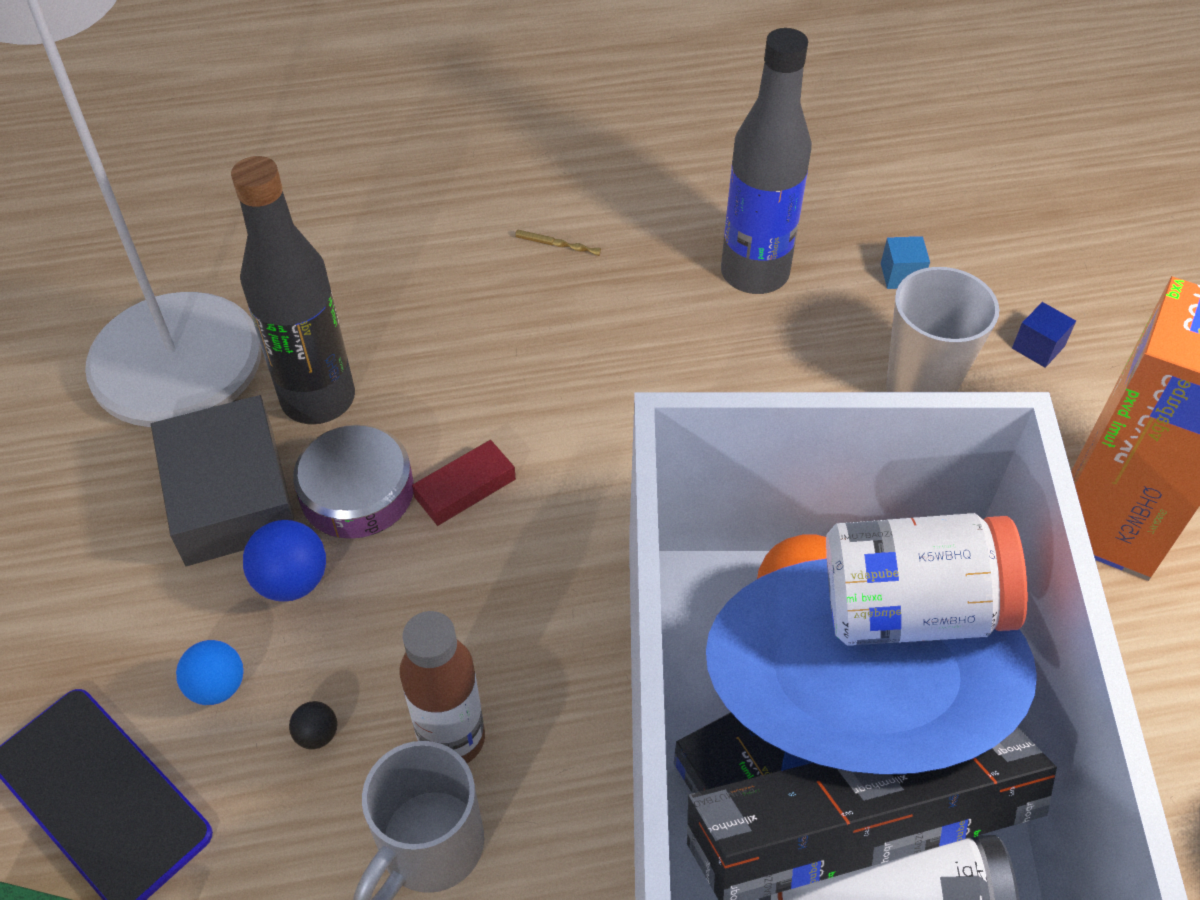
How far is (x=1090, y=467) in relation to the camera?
33.57 inches

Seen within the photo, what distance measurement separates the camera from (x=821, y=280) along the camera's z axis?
1087 mm

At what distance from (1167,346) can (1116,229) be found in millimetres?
402

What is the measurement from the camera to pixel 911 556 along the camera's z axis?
72.0 cm

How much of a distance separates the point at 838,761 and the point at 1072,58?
889 millimetres

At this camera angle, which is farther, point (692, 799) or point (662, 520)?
point (662, 520)

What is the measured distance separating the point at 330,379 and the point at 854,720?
475 millimetres

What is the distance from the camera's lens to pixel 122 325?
1031 millimetres

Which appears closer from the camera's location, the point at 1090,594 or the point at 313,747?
the point at 1090,594

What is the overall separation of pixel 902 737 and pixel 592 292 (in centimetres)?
51.1

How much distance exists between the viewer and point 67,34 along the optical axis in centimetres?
94.1

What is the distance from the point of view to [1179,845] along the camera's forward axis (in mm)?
795

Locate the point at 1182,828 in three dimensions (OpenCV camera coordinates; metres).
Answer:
(0.369, 0.240, 0.801)

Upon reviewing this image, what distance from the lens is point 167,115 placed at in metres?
1.217

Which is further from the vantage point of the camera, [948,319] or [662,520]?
[948,319]

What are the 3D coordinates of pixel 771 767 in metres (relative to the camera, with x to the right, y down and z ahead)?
(0.106, 0.196, 0.784)

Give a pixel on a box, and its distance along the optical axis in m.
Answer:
(219, 478), 0.910 m

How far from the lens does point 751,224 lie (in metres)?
1.017
